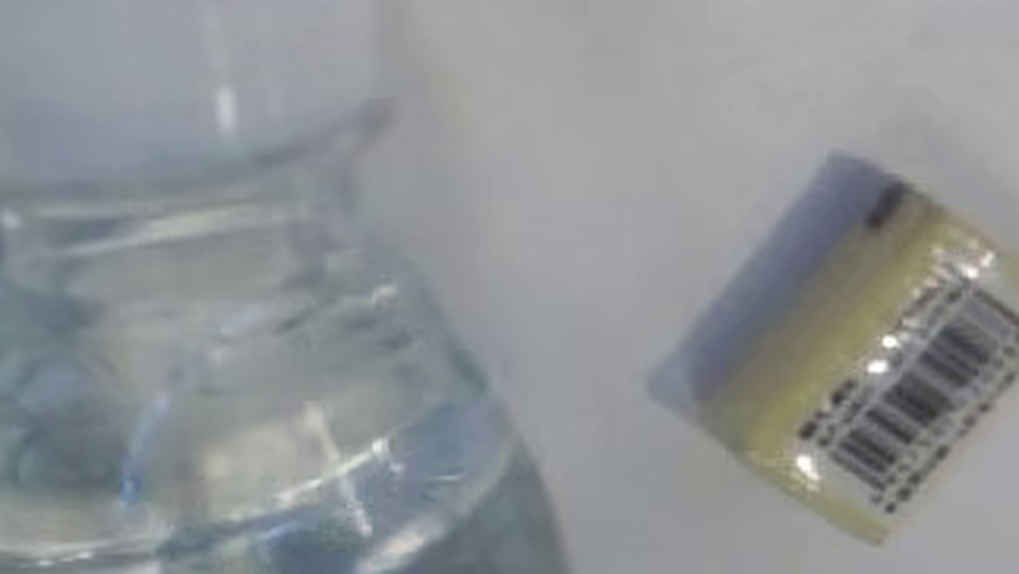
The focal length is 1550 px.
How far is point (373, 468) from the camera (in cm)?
12.0
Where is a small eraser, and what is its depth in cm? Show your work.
Pixel: (865, 389)
Edge pixels: (786, 487), (991, 240)
Apparent size = sqrt((991 - 786)^2 + (487 - 240)^2) = 321 px
True size ≈ 3.1 cm
Depth = focal length * true size / apparent size = 1550 * 3.1 / 321 = 15.0 cm
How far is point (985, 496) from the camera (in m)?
0.175
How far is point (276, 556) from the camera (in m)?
0.115
